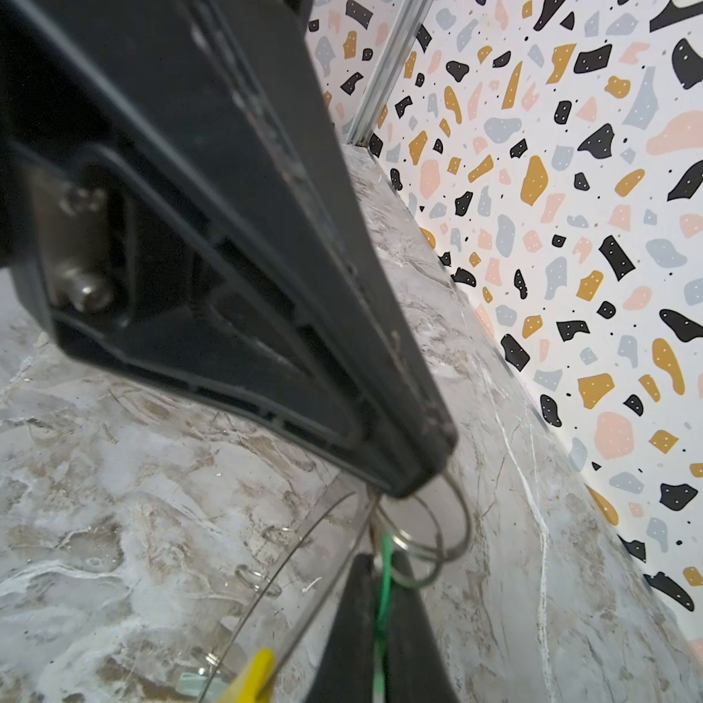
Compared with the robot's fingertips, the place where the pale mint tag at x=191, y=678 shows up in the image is lower.
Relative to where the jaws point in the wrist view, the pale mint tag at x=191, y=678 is 20 cm down.
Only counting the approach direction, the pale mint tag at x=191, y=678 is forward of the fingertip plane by 7 cm.
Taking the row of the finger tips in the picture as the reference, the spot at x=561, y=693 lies below it.
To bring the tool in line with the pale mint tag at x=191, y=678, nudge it left.
